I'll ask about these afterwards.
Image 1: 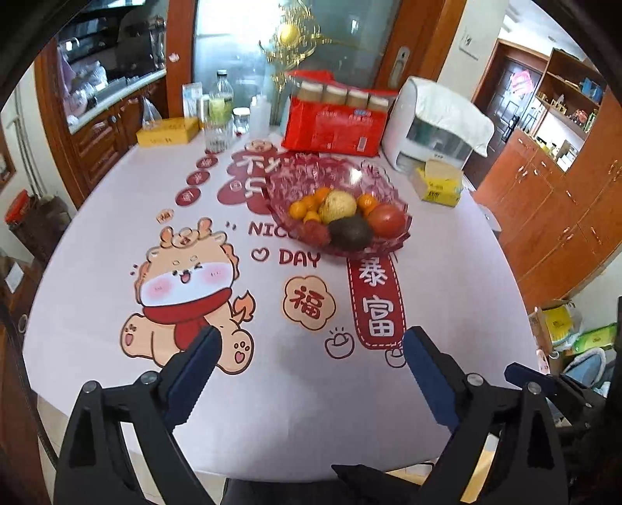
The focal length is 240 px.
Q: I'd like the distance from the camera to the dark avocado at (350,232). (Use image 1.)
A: Approximately 359 mm
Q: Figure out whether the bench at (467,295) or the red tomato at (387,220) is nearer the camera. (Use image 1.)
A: The red tomato
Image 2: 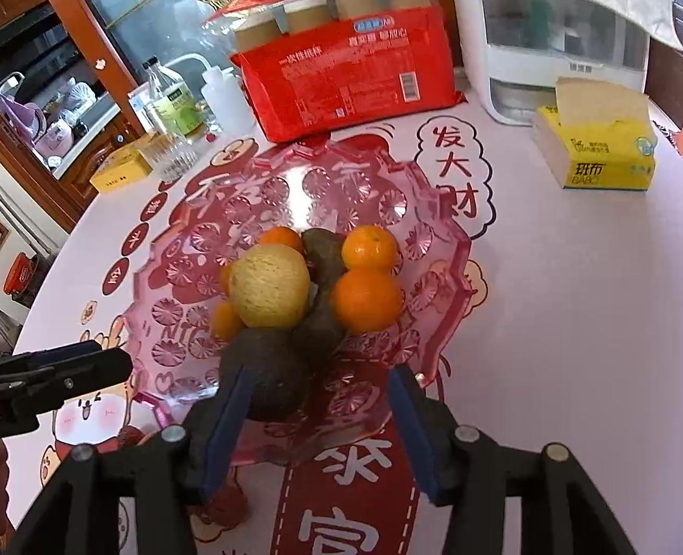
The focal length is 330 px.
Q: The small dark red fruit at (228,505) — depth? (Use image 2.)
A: Approximately 175 mm
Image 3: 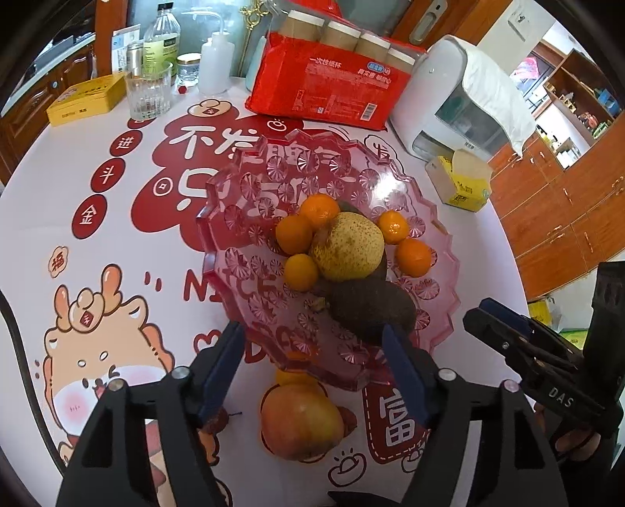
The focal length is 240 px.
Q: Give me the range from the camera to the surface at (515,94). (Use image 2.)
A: Approximately 308 mm
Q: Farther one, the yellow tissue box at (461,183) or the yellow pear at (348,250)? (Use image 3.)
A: The yellow tissue box
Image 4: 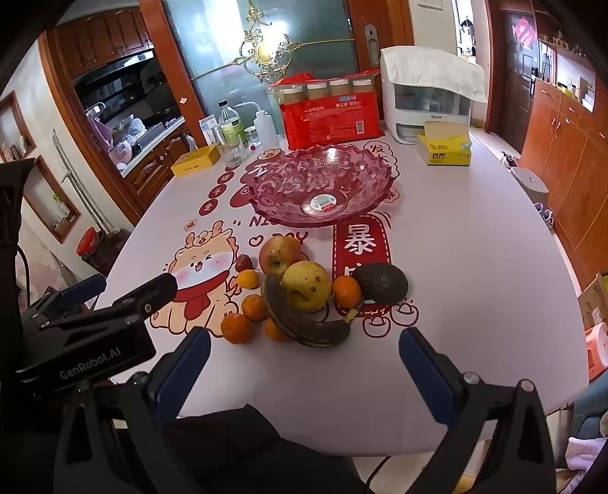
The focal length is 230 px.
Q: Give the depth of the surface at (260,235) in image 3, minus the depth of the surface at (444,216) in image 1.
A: -338 mm
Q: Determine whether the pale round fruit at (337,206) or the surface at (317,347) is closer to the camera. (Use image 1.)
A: The surface at (317,347)
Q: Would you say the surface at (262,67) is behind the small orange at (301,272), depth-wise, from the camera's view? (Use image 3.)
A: Yes
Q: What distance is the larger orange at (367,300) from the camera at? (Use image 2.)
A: Approximately 201 mm
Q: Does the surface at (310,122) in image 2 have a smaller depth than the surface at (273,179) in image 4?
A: Yes
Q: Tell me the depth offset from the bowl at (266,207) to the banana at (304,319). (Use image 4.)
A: Approximately -143 mm
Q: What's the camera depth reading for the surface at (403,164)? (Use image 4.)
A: Approximately 516 mm
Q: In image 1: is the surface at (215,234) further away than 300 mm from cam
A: Yes
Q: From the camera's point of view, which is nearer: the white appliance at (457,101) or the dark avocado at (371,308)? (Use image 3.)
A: The dark avocado
